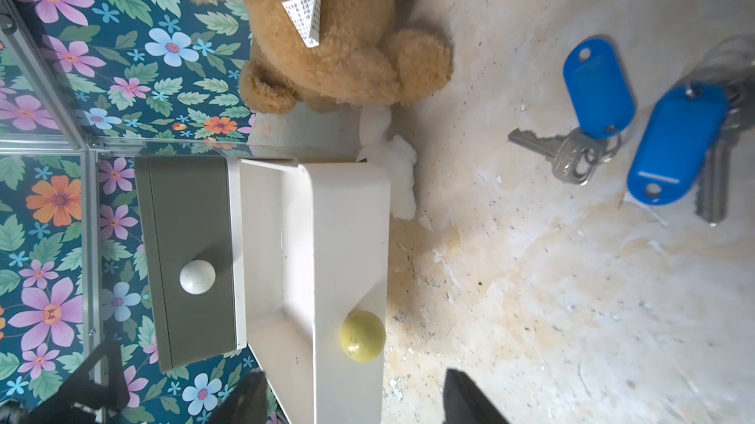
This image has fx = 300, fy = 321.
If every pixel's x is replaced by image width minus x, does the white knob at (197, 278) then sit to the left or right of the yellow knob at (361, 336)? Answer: right
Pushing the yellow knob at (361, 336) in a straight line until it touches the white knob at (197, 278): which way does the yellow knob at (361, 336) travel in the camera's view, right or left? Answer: left
